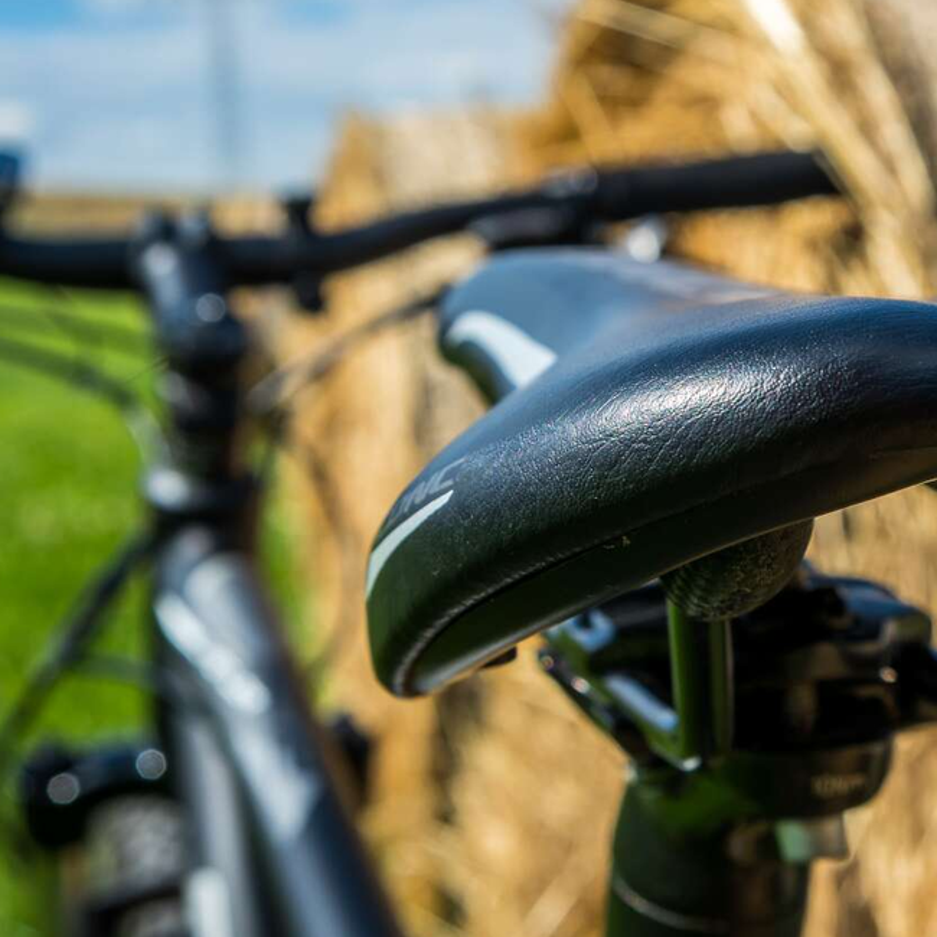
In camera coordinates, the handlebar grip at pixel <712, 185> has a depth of 117.1 centimetres.
